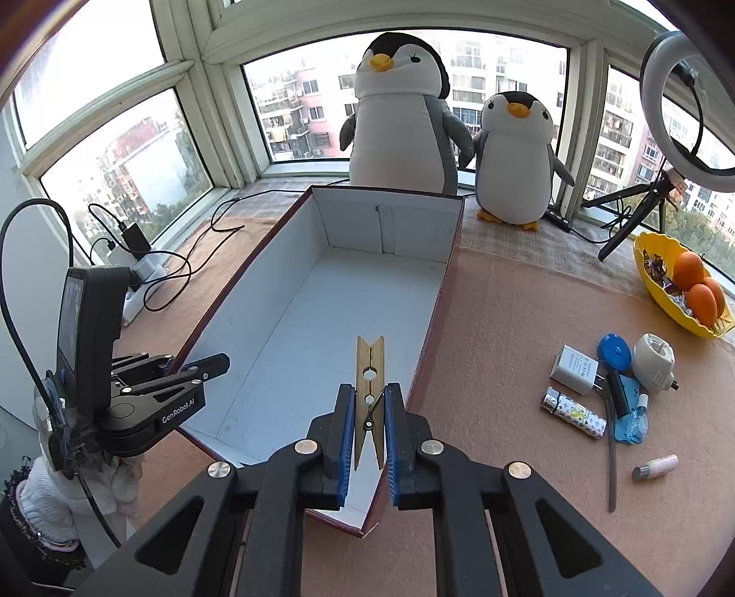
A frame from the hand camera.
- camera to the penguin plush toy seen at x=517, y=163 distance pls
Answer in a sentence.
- The penguin plush toy seen at x=517, y=163 lies at roughly 31.2 cm from the camera.
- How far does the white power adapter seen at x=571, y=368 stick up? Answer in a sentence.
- As it sits, the white power adapter seen at x=571, y=368 is 2.4 cm tall.
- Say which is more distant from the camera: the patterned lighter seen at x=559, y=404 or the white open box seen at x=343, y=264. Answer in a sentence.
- Of the patterned lighter seen at x=559, y=404 and the white open box seen at x=343, y=264, the one farther from the camera is the white open box.
